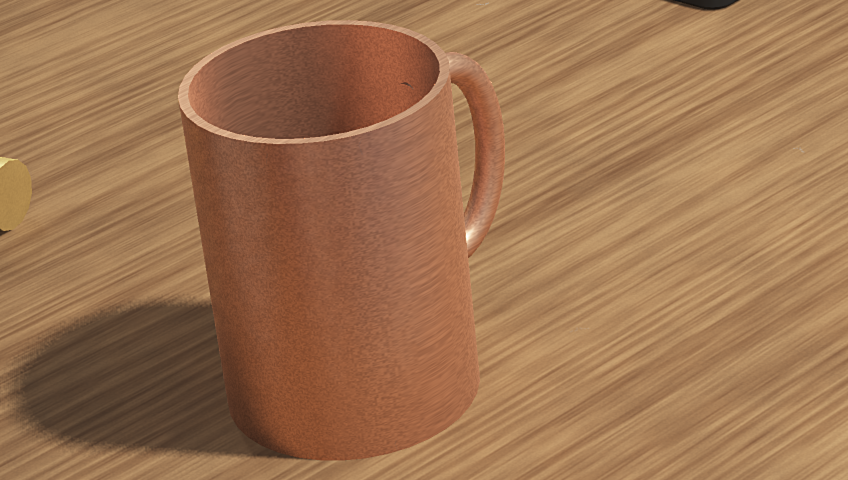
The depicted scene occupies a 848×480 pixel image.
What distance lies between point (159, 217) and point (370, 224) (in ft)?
0.665

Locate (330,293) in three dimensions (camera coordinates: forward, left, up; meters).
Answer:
(0.708, 0.028, -0.016)

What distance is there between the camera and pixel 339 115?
767 millimetres

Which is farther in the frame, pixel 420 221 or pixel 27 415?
pixel 27 415

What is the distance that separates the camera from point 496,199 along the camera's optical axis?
2.597 ft

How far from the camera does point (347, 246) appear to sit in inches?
27.57

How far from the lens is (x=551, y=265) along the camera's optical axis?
828 mm

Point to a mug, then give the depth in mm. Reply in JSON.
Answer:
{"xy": [341, 231], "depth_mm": 697}

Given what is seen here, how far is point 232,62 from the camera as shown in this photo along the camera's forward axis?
74.4cm

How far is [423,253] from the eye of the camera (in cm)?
71.4

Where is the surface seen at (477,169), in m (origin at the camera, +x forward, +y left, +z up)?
(0.789, -0.018, 0.023)

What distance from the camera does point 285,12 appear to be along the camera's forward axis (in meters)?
1.032

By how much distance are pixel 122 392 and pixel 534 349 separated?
13.7 centimetres

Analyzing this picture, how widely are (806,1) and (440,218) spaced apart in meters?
0.330

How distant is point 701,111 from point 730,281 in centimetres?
12.6

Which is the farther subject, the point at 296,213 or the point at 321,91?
the point at 321,91

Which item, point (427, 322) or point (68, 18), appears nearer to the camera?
point (427, 322)

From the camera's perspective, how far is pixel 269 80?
756mm
